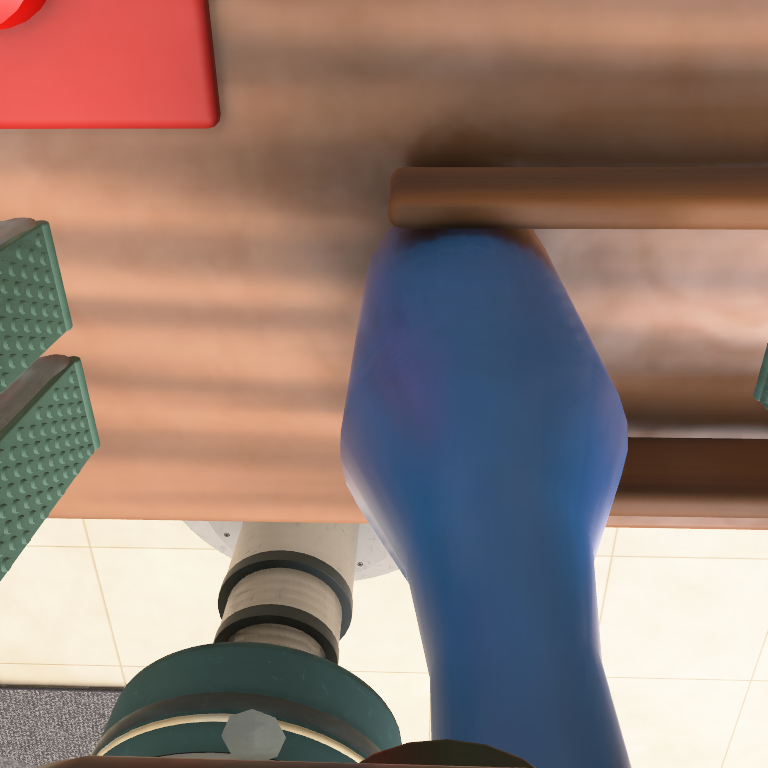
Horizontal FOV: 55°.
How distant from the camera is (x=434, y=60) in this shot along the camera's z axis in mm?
226

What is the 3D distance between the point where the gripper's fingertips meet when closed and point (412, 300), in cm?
1.1

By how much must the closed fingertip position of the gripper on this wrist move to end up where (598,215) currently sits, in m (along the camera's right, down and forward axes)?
(0.051, -0.036, 0.023)

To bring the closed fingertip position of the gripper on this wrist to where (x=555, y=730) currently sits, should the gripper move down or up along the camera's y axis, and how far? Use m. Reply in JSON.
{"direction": "down", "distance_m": 0.052}

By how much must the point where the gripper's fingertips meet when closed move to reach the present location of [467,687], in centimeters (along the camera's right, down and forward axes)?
(0.3, 5.0, -7.8)

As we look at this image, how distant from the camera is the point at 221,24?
0.223 m

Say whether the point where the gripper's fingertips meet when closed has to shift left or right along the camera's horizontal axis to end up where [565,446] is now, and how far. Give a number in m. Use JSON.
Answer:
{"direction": "right", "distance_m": 0.025}

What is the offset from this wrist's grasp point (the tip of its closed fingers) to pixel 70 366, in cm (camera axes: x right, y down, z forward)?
(-8.3, 0.5, 0.0)

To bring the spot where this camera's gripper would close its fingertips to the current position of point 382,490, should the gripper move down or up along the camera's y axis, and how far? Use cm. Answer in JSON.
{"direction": "down", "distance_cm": 3.0}

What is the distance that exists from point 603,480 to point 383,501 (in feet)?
0.139

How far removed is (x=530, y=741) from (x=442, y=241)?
138mm

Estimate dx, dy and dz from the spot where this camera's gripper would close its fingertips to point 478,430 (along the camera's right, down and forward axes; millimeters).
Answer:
(9, 18, -43)

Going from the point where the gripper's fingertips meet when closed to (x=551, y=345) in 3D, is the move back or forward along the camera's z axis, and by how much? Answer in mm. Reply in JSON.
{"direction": "back", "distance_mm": 28}

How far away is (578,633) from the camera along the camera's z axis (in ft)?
0.346

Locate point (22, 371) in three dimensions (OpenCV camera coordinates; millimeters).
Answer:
(-76, -3, 154)

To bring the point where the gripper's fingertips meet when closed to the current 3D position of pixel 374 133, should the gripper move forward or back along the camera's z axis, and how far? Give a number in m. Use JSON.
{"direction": "forward", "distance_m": 0.062}

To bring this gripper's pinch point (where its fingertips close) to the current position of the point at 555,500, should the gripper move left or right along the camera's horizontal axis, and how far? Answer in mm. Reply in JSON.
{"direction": "right", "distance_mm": 22}

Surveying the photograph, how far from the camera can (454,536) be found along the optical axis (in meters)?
0.120

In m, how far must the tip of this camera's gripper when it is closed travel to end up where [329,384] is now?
0.111

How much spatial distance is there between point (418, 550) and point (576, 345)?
0.056 m
